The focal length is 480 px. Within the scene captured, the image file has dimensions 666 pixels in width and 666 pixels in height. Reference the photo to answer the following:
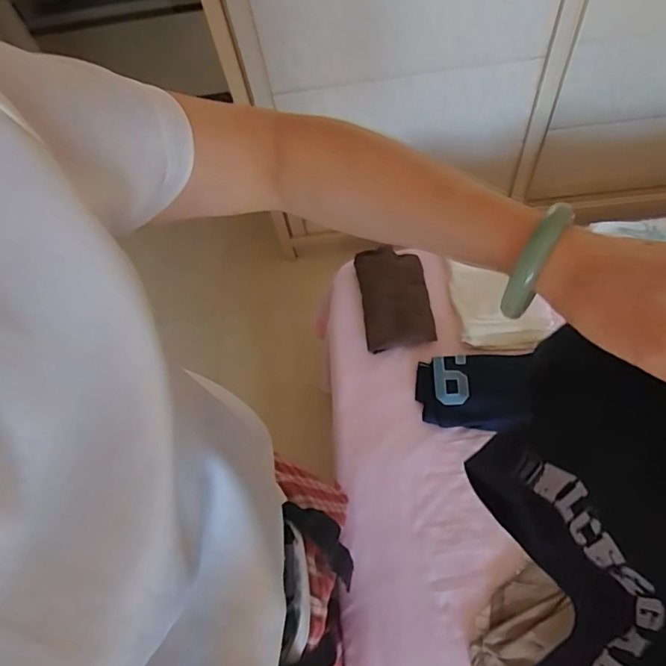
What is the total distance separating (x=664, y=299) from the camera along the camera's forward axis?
0.699ft

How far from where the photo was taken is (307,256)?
67.82 inches

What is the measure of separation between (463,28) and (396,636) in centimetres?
122.3

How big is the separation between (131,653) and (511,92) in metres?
1.372

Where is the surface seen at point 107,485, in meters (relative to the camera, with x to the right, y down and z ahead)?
(-0.092, 0.062, 0.196)

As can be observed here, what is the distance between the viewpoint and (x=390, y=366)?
99.7 cm

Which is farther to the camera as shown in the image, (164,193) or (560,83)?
(560,83)

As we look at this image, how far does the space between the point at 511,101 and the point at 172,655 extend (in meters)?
1.363

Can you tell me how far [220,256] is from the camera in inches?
68.38

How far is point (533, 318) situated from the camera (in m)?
0.950

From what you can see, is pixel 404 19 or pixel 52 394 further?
pixel 404 19

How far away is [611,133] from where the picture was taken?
141.7 cm

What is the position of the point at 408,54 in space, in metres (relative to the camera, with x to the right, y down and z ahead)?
(0.176, -0.652, 1.130)

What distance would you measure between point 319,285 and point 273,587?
138.1 centimetres

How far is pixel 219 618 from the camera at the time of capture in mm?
271

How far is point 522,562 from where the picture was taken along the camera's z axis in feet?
2.601

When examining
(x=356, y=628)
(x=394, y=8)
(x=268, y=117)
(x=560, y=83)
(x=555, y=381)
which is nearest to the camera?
(x=268, y=117)

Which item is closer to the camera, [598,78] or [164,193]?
[164,193]

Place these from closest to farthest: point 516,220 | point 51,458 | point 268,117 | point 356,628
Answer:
point 51,458, point 516,220, point 268,117, point 356,628

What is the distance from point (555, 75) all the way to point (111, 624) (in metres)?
1.474

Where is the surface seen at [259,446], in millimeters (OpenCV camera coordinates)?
(-56, 87, 370)

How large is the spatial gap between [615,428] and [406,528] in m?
0.380

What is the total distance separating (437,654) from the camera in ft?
2.443
